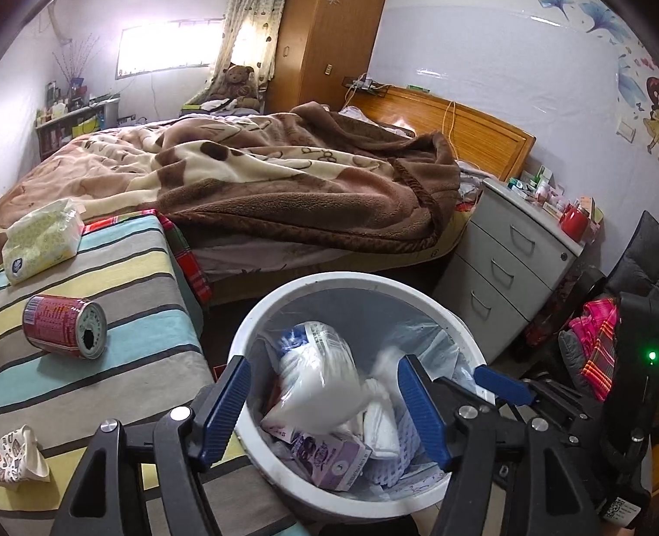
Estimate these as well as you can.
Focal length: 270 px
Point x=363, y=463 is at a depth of 18.2 cm.
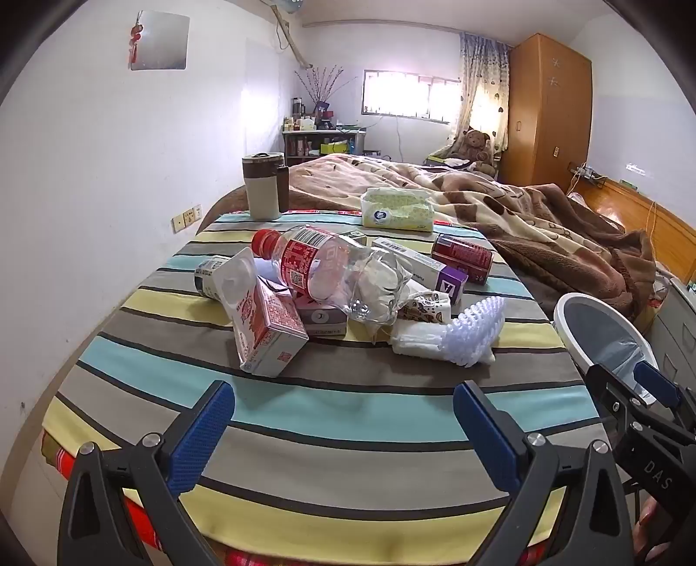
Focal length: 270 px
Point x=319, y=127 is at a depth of 212.9 cm.
